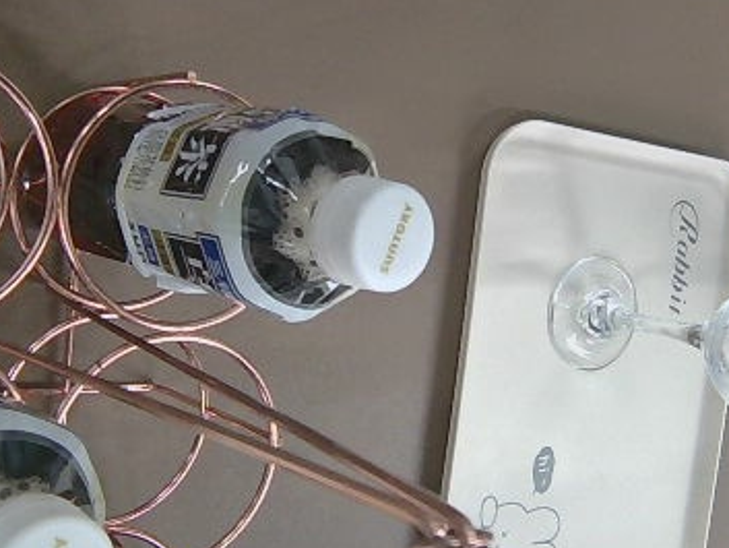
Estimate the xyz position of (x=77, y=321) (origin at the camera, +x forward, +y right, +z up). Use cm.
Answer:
(42.8, -12.6, -2.1)

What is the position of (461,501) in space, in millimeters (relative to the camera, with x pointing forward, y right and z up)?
(552, 56, -130)

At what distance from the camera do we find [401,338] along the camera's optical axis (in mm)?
519

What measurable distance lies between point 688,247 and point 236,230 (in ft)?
1.370

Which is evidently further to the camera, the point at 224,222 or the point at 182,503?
the point at 182,503

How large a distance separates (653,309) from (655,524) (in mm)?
144

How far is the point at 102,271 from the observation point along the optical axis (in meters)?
0.434

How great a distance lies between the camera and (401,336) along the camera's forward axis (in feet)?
1.702

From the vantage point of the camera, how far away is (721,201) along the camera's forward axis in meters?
0.631

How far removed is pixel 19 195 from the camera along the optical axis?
403mm

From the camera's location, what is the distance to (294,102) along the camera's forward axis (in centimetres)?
47.2

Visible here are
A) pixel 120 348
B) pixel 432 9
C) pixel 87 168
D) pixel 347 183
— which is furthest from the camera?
pixel 432 9

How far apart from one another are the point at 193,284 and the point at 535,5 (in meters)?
0.308

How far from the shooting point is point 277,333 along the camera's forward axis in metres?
0.482

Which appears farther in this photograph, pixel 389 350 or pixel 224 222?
pixel 389 350

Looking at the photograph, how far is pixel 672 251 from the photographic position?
0.613 m

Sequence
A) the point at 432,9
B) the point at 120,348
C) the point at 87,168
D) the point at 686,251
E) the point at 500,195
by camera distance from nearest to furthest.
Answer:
the point at 87,168
the point at 120,348
the point at 432,9
the point at 500,195
the point at 686,251

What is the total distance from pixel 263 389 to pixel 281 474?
4.8 centimetres

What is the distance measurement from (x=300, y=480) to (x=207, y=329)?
97mm

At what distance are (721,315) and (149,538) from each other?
29.5 cm

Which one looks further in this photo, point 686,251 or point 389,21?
point 686,251

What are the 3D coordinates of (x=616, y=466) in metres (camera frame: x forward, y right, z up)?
(0.609, 0.160, -0.122)

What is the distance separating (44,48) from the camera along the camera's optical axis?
1.352 ft
